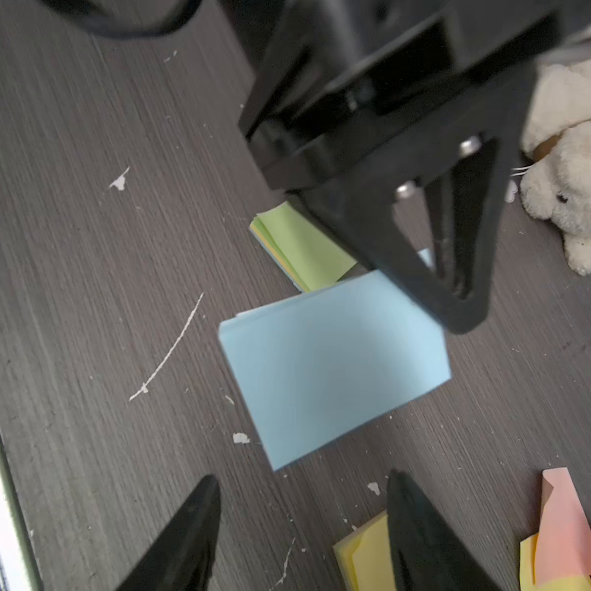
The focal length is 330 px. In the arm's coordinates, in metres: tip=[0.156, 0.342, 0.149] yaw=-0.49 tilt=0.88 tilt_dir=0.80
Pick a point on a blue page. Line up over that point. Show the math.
Blue page: pixel (337, 353)
Going straight down, the gripper lands at: (244, 458)
Offset right in the image ≈ 0.009 m
Offset up in the image ≈ 0.038 m
Image right, in the arm's axes = (cos(yaw), sin(yaw)) = (cos(-0.49), sin(-0.49)) = (0.882, -0.471)
Image up, in the arm's axes = (-sin(yaw), cos(yaw)) = (0.471, 0.882)
Move = offset right × image right + offset up × image up = 0.009 × (0.882, -0.471) + 0.038 × (0.471, 0.882) = (0.026, 0.029) m
New position = tip + move = (0.156, 0.342) + (0.026, 0.029) = (0.182, 0.371) m
Length of the move = √(0.026² + 0.029²) = 0.039 m
Lined up before moving (within 0.02 m)? 0.039 ≥ 0.02, so no
